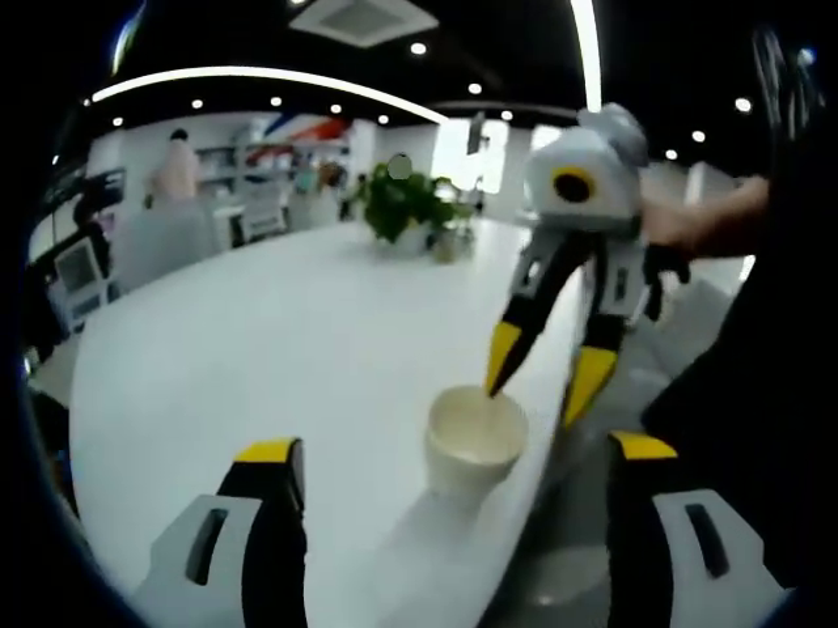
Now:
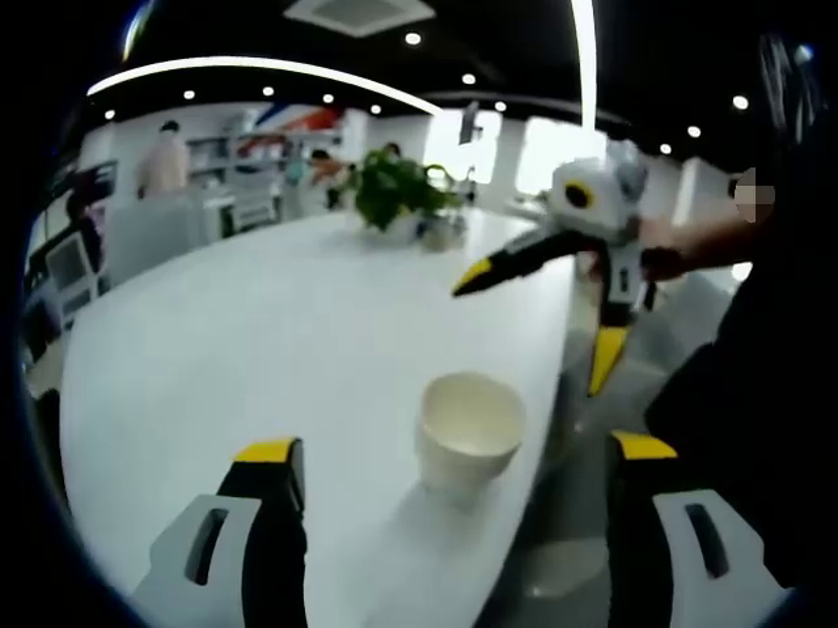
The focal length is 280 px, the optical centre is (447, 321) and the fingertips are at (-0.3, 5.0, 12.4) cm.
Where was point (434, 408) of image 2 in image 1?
[440, 419]
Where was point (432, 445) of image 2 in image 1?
[438, 454]
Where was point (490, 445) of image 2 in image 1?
[493, 453]
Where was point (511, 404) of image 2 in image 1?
[514, 415]
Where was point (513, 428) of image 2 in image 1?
[516, 437]
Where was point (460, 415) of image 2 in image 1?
[465, 425]
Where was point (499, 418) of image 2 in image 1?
[502, 427]
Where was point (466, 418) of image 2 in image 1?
[471, 428]
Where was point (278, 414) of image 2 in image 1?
[283, 420]
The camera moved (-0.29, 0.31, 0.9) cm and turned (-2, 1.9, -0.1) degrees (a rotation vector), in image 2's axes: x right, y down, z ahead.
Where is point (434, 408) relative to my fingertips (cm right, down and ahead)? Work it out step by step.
Same point in image 1: (440, 419)
Lens distortion: small
Without the rotation = (440, 419) rotated by (2, -1.9, 0.1) degrees = (431, 408)
Disparity in x = 431 - 434 = -3 px, too small to triangulate
Estimated depth ≈ 17.7 cm
Right of the camera ≈ -0.9 cm
Down from the camera ≈ 5.7 cm
Offset = (right, down, depth) - fingertips = (-0.9, 5.7, 17.7) - (-0.3, 5.0, 12.4) = (-0.6, 0.7, 5.3) cm
Between the fingers? no
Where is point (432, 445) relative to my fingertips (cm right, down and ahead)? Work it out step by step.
Same point in image 1: (438, 454)
Lens distortion: small
Without the rotation = (438, 454) rotated by (2, -1.9, 0.1) degrees = (429, 442)
Disparity in x = 429 - 432 = -3 px, too small to triangulate
Estimated depth ≈ 15.6 cm
Right of the camera ≈ -0.9 cm
Down from the camera ≈ 7.4 cm
Offset = (right, down, depth) - fingertips = (-0.9, 7.4, 15.6) - (-0.3, 5.0, 12.4) = (-0.6, 2.4, 3.2) cm
Between the fingers? no
